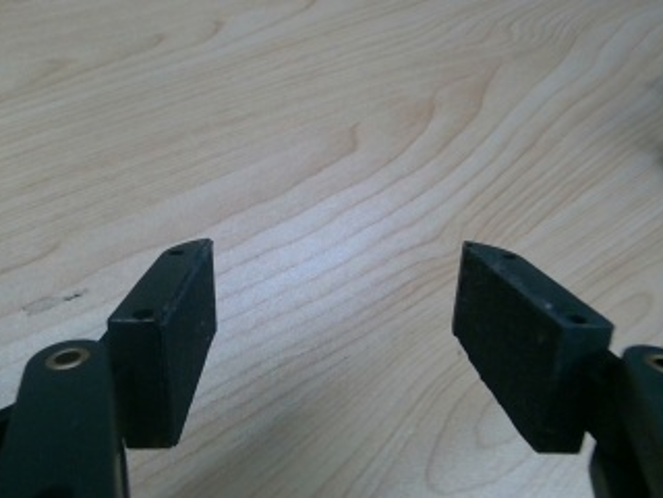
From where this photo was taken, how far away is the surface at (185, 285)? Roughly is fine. 0.08 m
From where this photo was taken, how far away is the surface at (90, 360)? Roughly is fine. 0.06 m
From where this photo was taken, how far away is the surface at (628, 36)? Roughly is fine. 0.32 m
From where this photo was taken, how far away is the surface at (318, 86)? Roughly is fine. 0.22 m
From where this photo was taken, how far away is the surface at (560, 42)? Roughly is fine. 0.30 m
